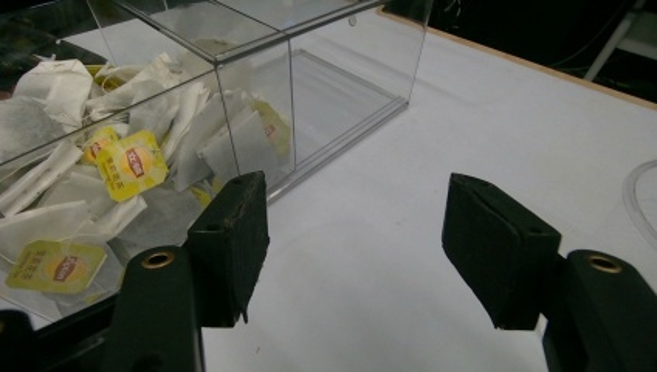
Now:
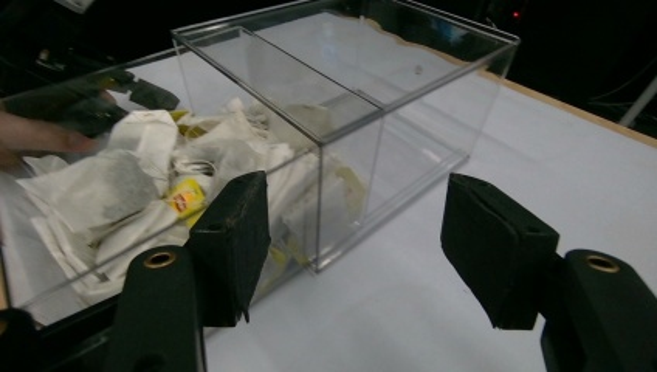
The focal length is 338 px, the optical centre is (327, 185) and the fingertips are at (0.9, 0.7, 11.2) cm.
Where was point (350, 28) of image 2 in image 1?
out of view
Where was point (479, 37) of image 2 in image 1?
out of view
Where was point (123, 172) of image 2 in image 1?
[25, 118]
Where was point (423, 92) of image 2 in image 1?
[324, 21]
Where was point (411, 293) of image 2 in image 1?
[345, 229]
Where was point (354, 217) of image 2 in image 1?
[283, 159]
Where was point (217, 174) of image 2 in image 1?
[133, 118]
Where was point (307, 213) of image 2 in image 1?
[225, 149]
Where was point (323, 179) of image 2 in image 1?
[230, 107]
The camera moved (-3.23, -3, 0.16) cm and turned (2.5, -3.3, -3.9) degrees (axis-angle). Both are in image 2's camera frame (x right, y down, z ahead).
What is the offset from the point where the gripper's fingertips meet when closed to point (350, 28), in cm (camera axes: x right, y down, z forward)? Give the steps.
In image 1: out of view, so can't triangulate
Depth ≈ 32.5 cm
Right of the camera = (x − centre x) × depth ÷ focal length = (350 − 327) × 32.5 ÷ 338 = 2.2 cm
Down from the camera = (y − centre y) × depth ÷ focal length = (28 − 185) × 32.5 ÷ 338 = -15.1 cm
From the fingertips = (right, down, depth) − fingertips = (2.2, -15.1, 32.5) − (0.9, 0.7, 11.2) = (1.3, -15.8, 21.3) cm
Would closing now pinch that exact spot? no
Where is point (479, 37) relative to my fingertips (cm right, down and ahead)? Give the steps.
In image 1: out of view, so can't triangulate
Depth ≈ 25.0 cm
Right of the camera = (x − centre x) × depth ÷ focal length = (479 − 327) × 25.0 ÷ 338 = 11.2 cm
Down from the camera = (y − centre y) × depth ÷ focal length = (37 − 185) × 25.0 ÷ 338 = -10.9 cm
From the fingertips = (right, down, depth) − fingertips = (11.2, -10.9, 25.0) − (0.9, 0.7, 11.2) = (10.3, -11.6, 13.8) cm
Would closing now pinch that exact spot? no
